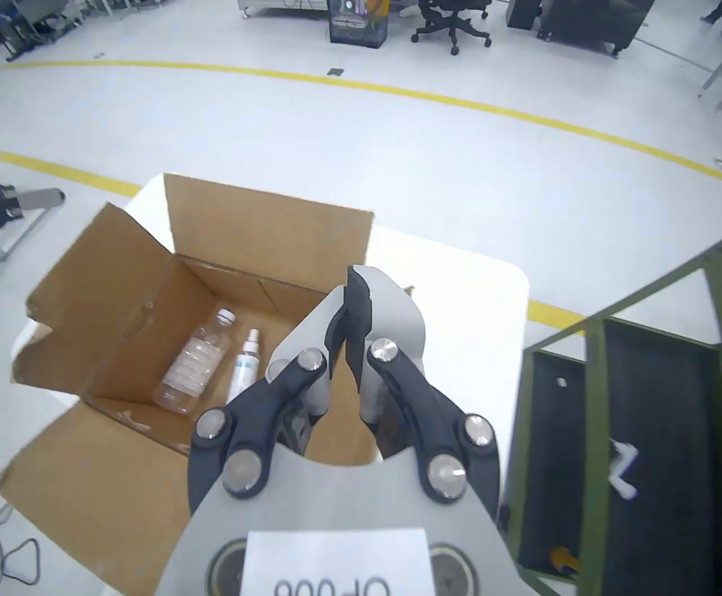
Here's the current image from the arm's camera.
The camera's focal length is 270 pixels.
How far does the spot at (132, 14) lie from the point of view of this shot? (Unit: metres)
3.060 metres
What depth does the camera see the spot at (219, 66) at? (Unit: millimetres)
2201 millimetres
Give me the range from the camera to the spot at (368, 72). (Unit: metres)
2.048 metres
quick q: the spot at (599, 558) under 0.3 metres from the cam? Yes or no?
no
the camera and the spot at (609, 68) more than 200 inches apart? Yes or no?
no
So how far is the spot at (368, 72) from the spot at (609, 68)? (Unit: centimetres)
208.5 centimetres
